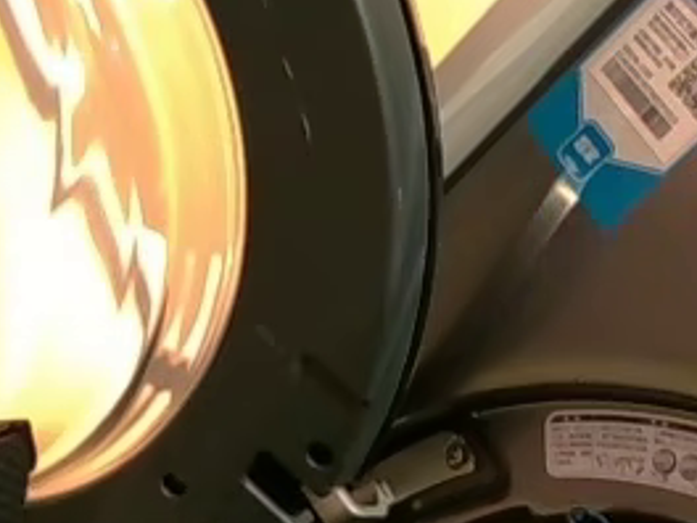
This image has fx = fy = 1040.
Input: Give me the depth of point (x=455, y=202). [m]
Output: ~0.412 m.
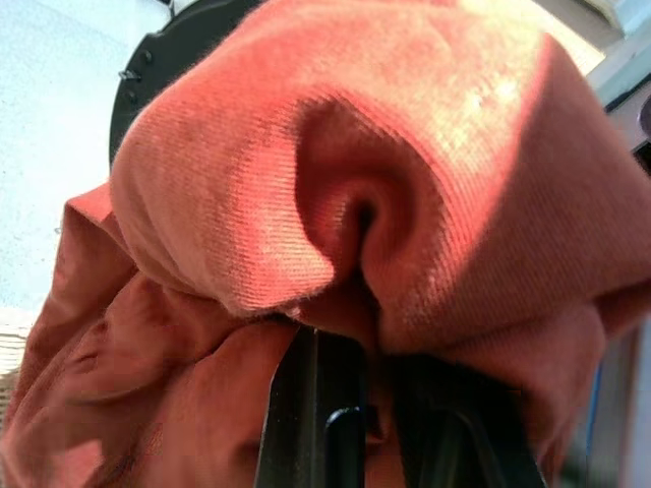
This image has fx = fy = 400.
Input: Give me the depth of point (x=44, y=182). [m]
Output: ~0.748 m.
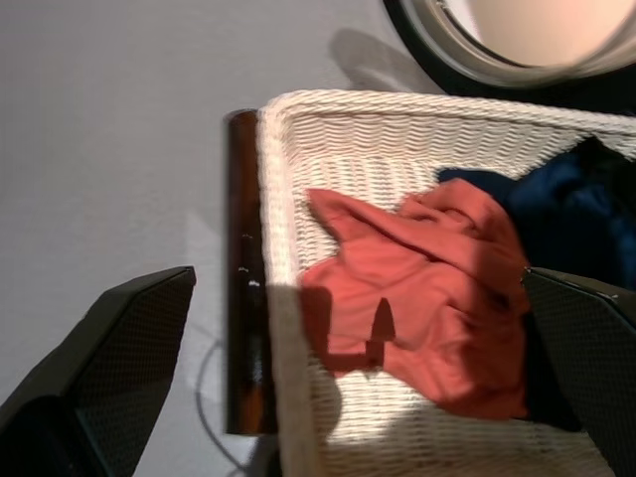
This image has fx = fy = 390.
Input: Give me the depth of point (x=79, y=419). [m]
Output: ~0.060 m.
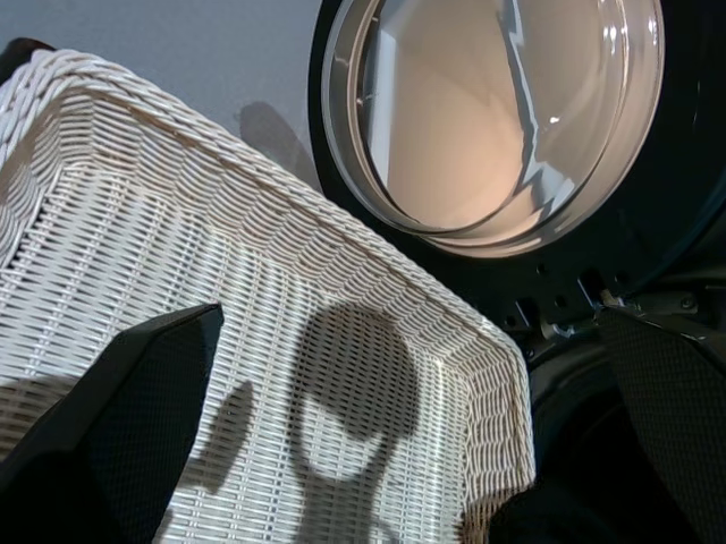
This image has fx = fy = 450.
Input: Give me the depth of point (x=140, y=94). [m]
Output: ~0.223 m.
